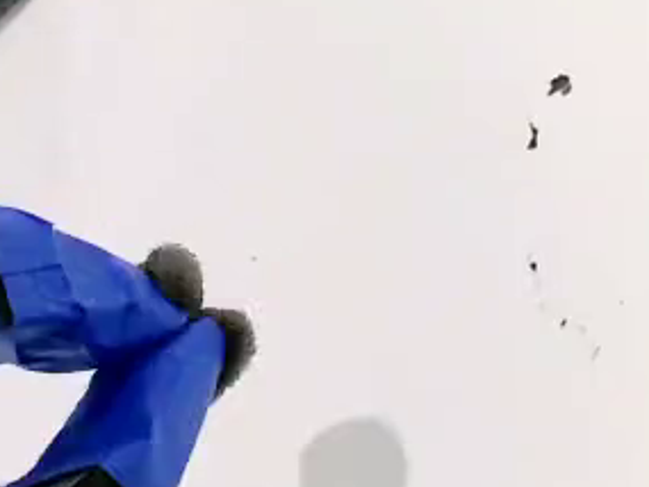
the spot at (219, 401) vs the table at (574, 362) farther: spot at (219, 401)
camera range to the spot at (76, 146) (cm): 26.1
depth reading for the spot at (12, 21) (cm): 32.4
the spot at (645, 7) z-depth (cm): 14.5
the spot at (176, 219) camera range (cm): 21.4
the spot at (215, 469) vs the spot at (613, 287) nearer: spot at (613, 287)
